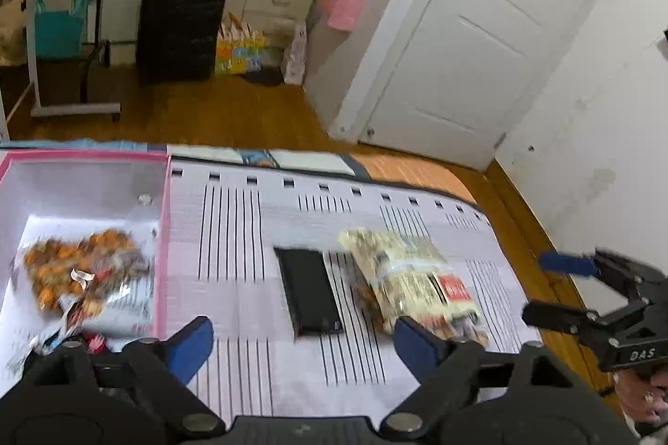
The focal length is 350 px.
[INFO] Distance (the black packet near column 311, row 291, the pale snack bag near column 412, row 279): 0.110 m
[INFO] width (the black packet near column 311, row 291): 0.054 m
